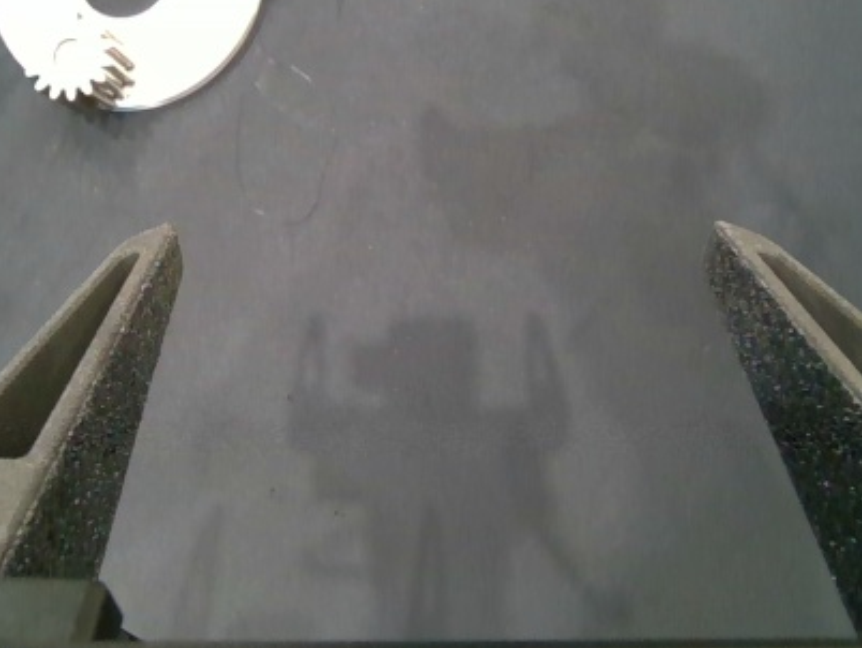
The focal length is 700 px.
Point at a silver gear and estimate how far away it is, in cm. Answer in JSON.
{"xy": [84, 76], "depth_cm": 31.8}
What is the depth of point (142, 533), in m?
0.337
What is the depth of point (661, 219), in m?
0.326
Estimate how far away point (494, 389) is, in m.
0.329
